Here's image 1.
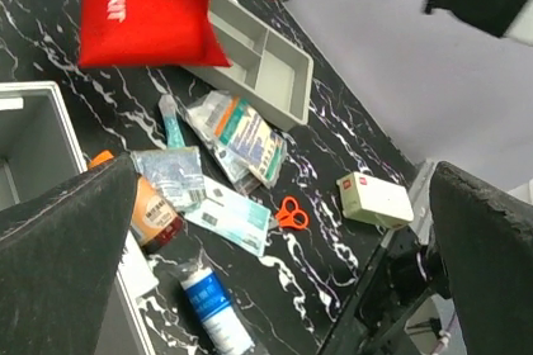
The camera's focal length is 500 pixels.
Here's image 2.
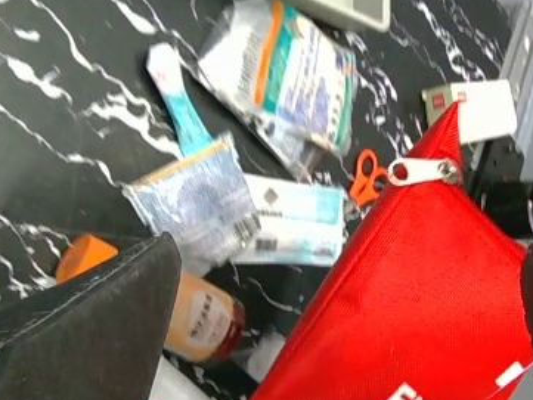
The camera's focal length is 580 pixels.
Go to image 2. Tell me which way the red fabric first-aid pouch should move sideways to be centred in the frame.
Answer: left
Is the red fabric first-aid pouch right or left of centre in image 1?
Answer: left
